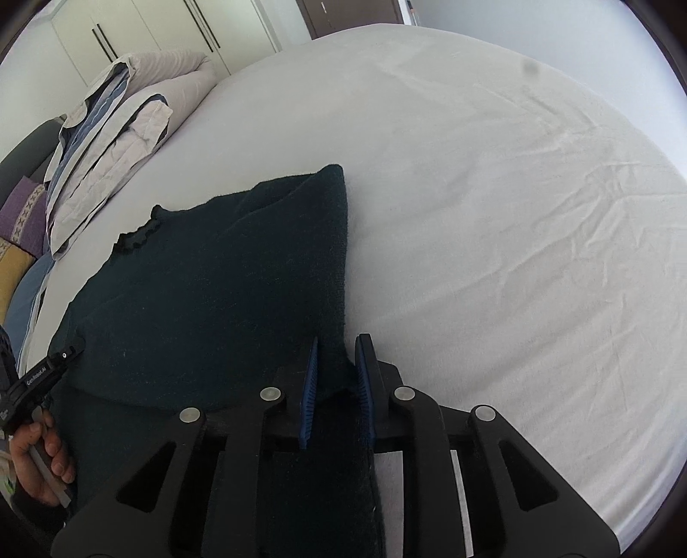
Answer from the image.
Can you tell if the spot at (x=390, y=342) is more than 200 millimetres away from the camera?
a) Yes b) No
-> b
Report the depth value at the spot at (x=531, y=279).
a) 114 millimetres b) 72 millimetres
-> a
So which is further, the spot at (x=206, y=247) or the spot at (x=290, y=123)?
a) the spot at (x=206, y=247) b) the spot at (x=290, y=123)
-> b
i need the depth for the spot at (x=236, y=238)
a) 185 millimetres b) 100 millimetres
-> a
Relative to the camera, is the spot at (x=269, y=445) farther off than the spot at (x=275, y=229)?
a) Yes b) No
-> b
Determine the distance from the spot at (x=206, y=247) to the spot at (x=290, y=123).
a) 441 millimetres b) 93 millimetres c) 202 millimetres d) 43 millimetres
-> c
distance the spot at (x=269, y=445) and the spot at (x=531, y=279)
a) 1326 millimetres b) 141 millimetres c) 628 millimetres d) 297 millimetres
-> b
